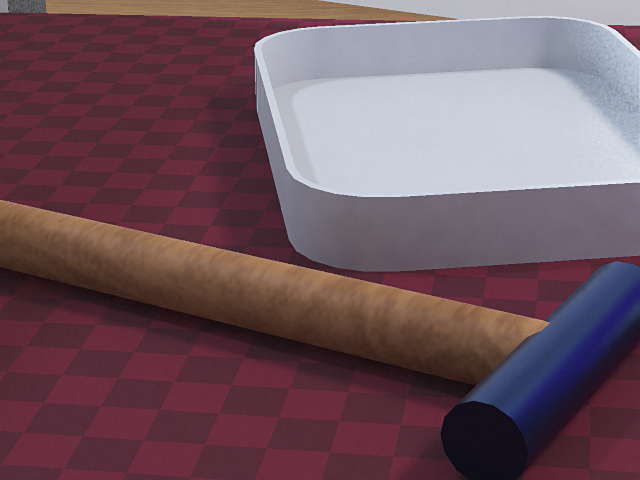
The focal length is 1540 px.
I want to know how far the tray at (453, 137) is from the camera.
The image puts the tray at (453, 137) at a depth of 27.8 inches.
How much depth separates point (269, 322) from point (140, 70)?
The difference in camera distance, point (140, 70) minus point (269, 322), is 12.4 inches.
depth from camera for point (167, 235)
Along the camera's viewing axis, point (167, 235) is 24.2 inches out.
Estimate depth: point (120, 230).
Looking through the camera, point (120, 230) is about 21.7 inches away.
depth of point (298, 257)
Point (298, 257) appears at a camera distance of 23.2 inches.
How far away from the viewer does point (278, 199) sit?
Point (278, 199) has a depth from the camera of 25.5 inches.
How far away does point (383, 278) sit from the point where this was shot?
In this image, the depth of point (383, 278) is roughly 22.5 inches.
